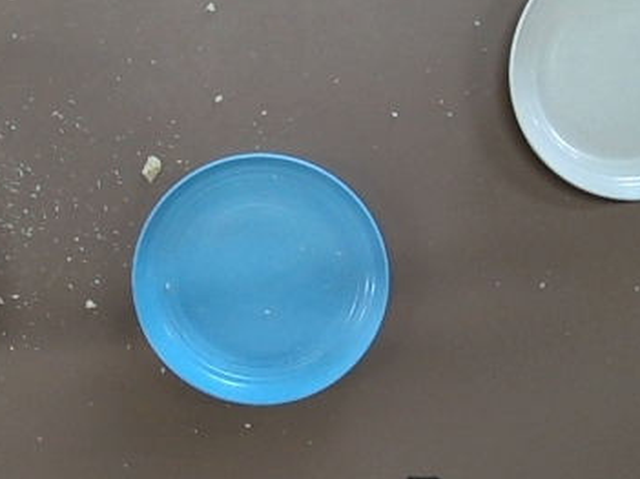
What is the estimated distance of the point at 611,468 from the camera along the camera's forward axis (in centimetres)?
62.1

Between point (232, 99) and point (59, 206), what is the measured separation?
16.3cm

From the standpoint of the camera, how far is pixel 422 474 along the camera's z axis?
1.997ft

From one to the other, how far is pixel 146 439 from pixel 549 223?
1.226 feet

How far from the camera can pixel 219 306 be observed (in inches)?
22.26

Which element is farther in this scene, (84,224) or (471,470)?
(471,470)

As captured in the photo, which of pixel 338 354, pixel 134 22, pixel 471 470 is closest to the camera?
pixel 134 22

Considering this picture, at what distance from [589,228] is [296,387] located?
0.265 m

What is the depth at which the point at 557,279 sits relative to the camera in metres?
0.590

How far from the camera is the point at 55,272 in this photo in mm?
554

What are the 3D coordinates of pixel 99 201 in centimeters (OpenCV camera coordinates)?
(-17.6, -3.1, 54.9)

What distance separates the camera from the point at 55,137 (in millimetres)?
537

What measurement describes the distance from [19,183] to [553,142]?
0.418 meters

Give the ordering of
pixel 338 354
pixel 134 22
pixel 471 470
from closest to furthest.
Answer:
pixel 134 22
pixel 338 354
pixel 471 470

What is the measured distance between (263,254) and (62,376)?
196mm

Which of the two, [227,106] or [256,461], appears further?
[256,461]

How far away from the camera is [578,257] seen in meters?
0.588

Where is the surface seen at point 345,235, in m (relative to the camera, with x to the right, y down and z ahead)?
(0.019, -0.003, 0.558)

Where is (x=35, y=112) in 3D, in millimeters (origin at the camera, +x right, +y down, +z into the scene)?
(-223, -100, 532)

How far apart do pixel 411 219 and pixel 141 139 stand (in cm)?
22.3

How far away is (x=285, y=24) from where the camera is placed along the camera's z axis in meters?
0.539

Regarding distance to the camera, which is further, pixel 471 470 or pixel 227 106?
pixel 471 470

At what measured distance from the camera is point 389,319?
58.4 centimetres
